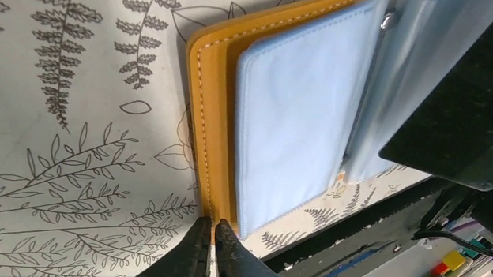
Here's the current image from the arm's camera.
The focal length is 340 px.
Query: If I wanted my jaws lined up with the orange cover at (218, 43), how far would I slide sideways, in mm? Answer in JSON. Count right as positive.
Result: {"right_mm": 3}
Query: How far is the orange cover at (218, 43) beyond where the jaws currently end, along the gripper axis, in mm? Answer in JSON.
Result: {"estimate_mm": 6}
